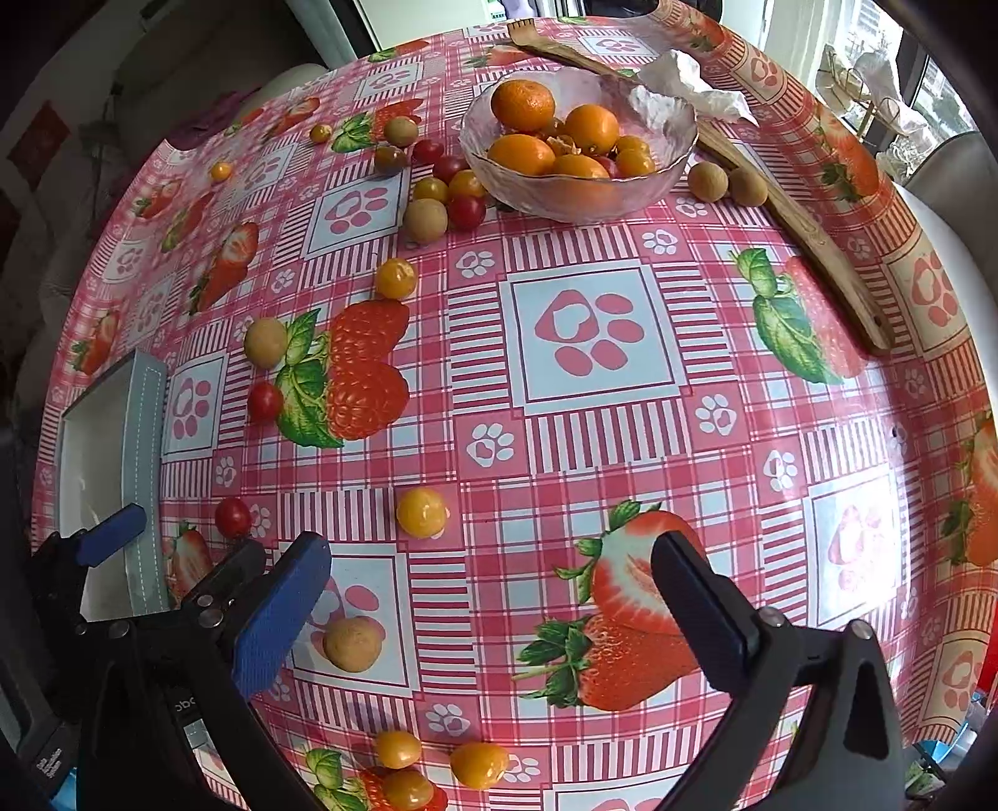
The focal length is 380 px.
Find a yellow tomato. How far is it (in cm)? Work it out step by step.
Pixel: (421, 513)
Edges: (412, 488), (429, 536)
Span in the image = sqrt((429 - 412)**2 + (536 - 488)**2) = 51 px
Actual span ~ 2.0 cm
Distance from the camera = focal length * actual span / span in the image = 380 * 2.0 / 51 = 14.9 cm
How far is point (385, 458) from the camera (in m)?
0.17
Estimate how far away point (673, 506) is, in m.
0.14
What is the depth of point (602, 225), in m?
0.18
